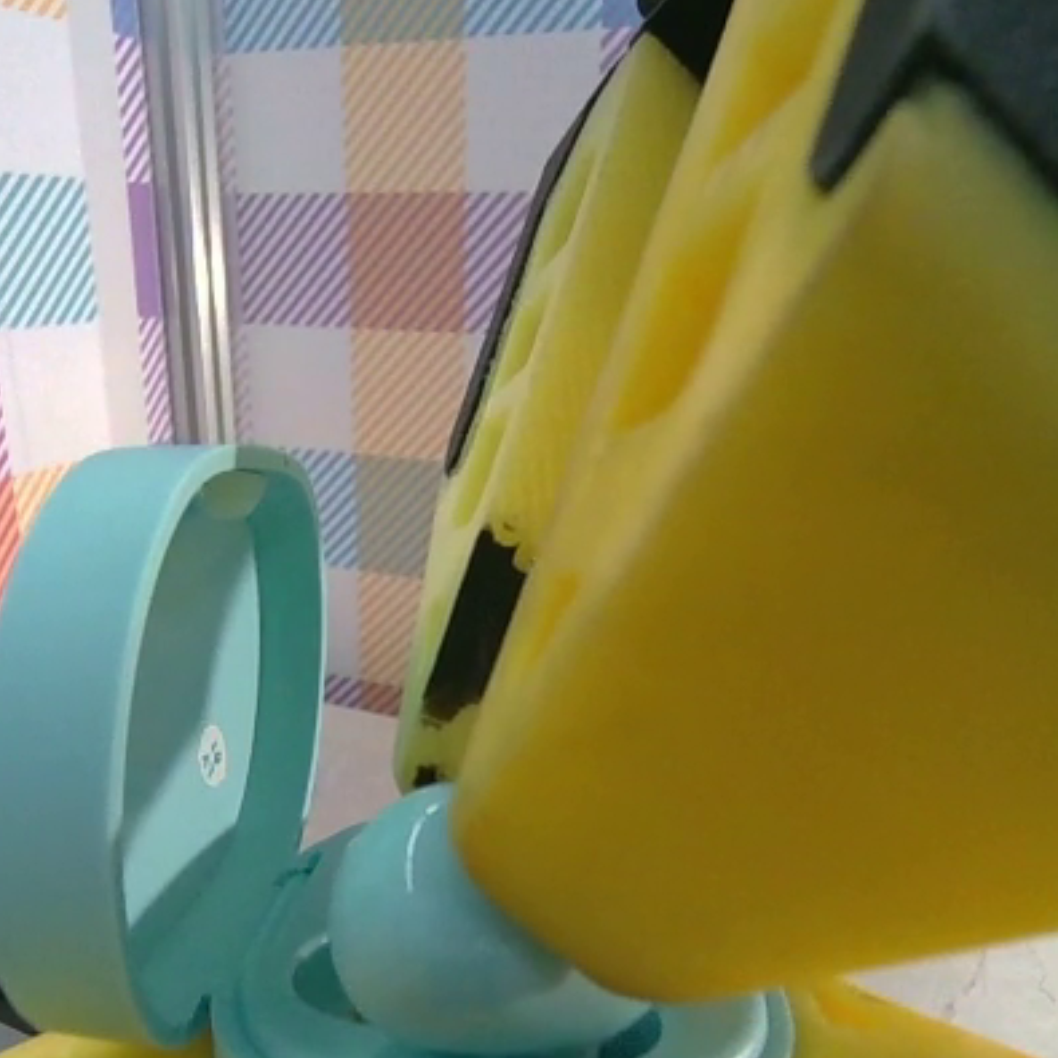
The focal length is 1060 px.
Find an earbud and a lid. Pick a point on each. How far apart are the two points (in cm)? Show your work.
Earbud: pixel (437, 968), depth ≈ 5.9 cm
Lid: pixel (164, 526), depth ≈ 6.7 cm
Difference in the image plane ≈ 3.1 cm
Depth difference = 6.7 - 5.9 = 0.8 cm
Straight-line distance = √(difference in the image plane² + depth difference²) = √(3.1² + 0.8²) = 3.2 cm
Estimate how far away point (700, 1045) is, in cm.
6.6
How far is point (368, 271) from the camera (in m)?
0.714
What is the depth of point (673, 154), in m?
0.077
